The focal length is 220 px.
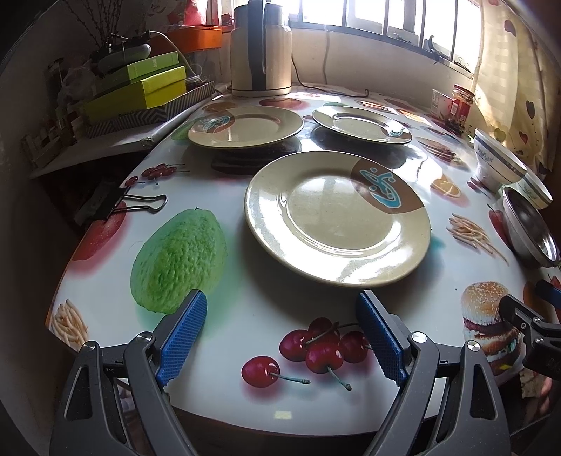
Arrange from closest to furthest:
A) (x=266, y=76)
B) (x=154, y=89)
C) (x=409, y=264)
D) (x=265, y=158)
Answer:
(x=409, y=264) → (x=265, y=158) → (x=154, y=89) → (x=266, y=76)

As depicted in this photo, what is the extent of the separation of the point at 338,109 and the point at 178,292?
345 mm

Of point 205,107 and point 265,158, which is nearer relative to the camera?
point 265,158

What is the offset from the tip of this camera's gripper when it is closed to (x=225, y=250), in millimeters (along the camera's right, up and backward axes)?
(-36, 24, -14)

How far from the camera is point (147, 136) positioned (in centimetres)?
29.6

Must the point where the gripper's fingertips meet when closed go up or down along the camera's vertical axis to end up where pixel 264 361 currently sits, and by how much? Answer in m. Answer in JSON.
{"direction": "down", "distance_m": 0.030}

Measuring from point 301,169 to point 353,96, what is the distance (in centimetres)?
42.9

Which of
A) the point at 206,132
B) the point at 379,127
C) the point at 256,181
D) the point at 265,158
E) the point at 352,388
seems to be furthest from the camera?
the point at 379,127

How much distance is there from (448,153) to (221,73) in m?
0.725

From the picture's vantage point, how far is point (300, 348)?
0.103m

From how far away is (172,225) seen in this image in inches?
6.32

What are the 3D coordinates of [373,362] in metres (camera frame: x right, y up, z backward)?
(0.051, -0.069, -0.095)

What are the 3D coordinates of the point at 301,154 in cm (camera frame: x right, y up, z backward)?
(2.2, 7.9, -20.0)

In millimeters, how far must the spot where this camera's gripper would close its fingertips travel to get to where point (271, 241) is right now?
31

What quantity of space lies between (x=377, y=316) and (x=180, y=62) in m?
0.658

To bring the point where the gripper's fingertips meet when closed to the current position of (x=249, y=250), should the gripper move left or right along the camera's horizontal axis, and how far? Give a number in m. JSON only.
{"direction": "left", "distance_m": 0.019}

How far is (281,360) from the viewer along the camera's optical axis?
0.324ft

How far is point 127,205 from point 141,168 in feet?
0.239

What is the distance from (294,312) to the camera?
0.116m

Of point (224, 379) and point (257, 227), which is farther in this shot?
point (257, 227)

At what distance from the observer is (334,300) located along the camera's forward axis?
0.397 ft

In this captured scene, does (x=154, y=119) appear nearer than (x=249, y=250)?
No

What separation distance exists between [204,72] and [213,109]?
32.3cm

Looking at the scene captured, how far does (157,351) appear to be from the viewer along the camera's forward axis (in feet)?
0.205

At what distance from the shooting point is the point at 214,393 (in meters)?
0.085

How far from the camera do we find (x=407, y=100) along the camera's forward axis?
547 mm

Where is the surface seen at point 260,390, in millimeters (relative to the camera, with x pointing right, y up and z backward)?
(-9, -78, -88)
